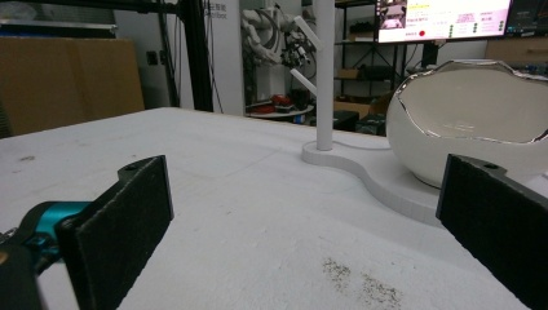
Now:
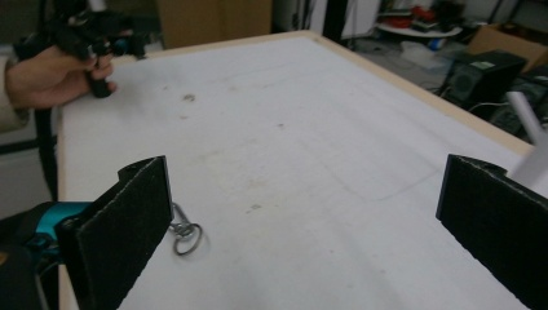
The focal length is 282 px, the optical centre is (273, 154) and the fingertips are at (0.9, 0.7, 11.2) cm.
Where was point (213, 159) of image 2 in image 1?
[51, 189]
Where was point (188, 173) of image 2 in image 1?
[14, 205]
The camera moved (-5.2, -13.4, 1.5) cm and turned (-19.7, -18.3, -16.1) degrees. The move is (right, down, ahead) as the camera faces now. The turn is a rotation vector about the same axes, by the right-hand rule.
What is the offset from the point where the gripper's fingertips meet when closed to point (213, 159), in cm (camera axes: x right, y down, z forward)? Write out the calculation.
Same point in image 1: (51, 189)
Lens distortion: small
Corrected for the turn = (51, 189) rotated by (19.7, 18.3, 16.1) degrees = (176, 49)
Shift in y = 49 − 159 = -110 px
Pixels from centre = 49 − 154 = -105 px
Depth = (focal length × move down − pixels from centre × move ahead) ÷ shift = (282 × (-13.4) − (-105) × 1.5) ÷ (-110) = (-3778.8 − (-157.5)) ÷ (-110) = -3621.3 ÷ (-110) = 32.9 cm
Right of the camera = (x − centre x) × depth ÷ focal length = (213 − 273) × 32.9 ÷ 282 = -7.0 cm
Down from the camera = (y − centre y) × depth ÷ focal length = (159 − 154) × 32.9 ÷ 282 = 0.6 cm
From the fingertips = (right, down, depth) − fingertips = (-7.0, 0.6, 32.9) − (0.9, 0.7, 11.2) = (-7.9, -0.1, 21.7) cm
Between the fingers? no
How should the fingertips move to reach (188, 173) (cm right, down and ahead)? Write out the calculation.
Same point in image 1: (14, 205)
Lens distortion: small
Corrected for the turn = (14, 205) rotated by (19.7, 18.3, 16.1) degrees = (149, 56)
Shift in y = 56 − 173 = -117 px
Pixels from centre = 56 − 154 = -98 px
Depth = (focal length × move down − pixels from centre × move ahead) ÷ shift = (282 × (-13.4) − (-98) × 1.5) ÷ (-117) = (-3778.8 − (-147)) ÷ (-117) = -3631.8 ÷ (-117) = 31.0 cm
Right of the camera = (x − centre x) × depth ÷ focal length = (188 − 273) × 31.0 ÷ 282 = -9.3 cm
Down from the camera = (y − centre y) × depth ÷ focal length = (173 − 154) × 31.0 ÷ 282 = 2.1 cm
From the fingertips = (right, down, depth) − fingertips = (-9.3, 2.1, 31.0) − (0.9, 0.7, 11.2) = (-10.2, 1.4, 19.8) cm
Between the fingers? no
